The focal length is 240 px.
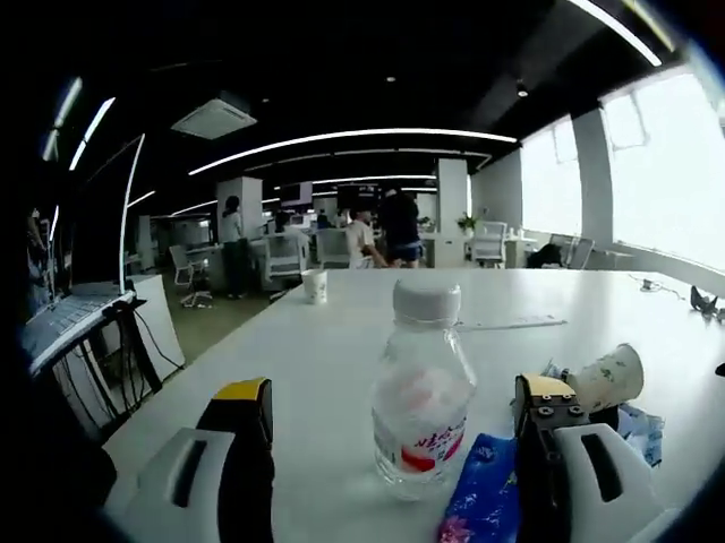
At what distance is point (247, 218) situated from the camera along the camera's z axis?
446.8 centimetres

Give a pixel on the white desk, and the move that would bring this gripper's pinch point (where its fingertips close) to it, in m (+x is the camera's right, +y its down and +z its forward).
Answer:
(340,339), offset (-0.080, 0.059, 0.295)

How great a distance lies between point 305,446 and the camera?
7.34 inches

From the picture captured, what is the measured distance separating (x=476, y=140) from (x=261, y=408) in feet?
18.30

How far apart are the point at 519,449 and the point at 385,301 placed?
1.848 feet

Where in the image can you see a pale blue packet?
(641, 429)

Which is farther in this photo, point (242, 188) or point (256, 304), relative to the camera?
point (242, 188)

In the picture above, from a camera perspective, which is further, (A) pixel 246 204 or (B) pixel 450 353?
(A) pixel 246 204

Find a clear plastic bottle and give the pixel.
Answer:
(421,390)

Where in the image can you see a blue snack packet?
(485, 503)

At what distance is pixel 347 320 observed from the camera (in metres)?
0.51

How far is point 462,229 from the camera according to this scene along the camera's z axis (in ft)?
11.56

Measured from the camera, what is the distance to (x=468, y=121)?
11.147 feet

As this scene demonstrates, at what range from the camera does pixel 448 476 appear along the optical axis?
0.15m

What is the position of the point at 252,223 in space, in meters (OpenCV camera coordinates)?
(-2.941, -1.227, 4.596)

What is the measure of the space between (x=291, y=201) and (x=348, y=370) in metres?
3.31

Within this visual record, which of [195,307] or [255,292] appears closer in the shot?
[195,307]

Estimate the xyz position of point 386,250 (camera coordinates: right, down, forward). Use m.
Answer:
(0.011, -0.315, 2.638)

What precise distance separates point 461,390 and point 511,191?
16.809ft

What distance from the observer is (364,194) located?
327.2cm

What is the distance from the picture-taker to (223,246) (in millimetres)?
2780

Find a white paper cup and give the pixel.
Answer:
(608,377)
